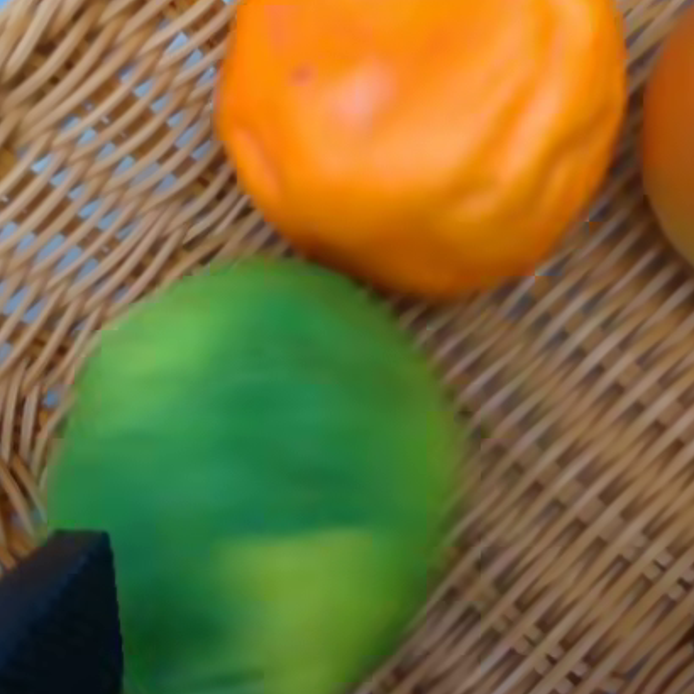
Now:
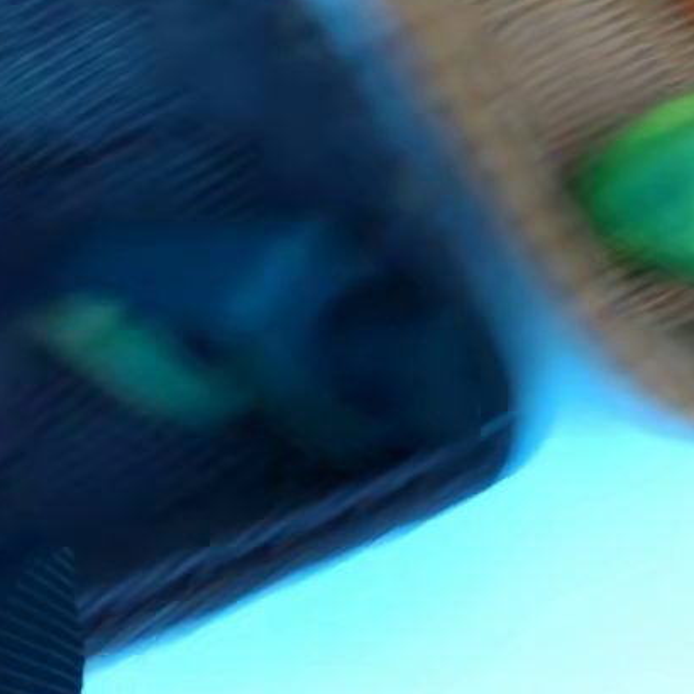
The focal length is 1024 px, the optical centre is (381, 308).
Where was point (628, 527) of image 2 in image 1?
out of view
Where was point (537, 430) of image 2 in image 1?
out of view
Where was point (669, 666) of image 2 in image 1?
out of view
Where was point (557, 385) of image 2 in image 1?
out of view
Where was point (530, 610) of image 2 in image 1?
out of view
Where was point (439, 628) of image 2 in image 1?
out of view
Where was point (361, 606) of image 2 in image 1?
out of view
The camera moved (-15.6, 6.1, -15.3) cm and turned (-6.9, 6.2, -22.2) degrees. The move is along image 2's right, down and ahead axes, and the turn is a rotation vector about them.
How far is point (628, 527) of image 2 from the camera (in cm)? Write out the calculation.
In image 1: out of view, so can't triangulate
Depth ≈ 31.5 cm
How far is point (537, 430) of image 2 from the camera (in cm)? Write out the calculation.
In image 1: out of view, so can't triangulate
Depth ≈ 31.9 cm
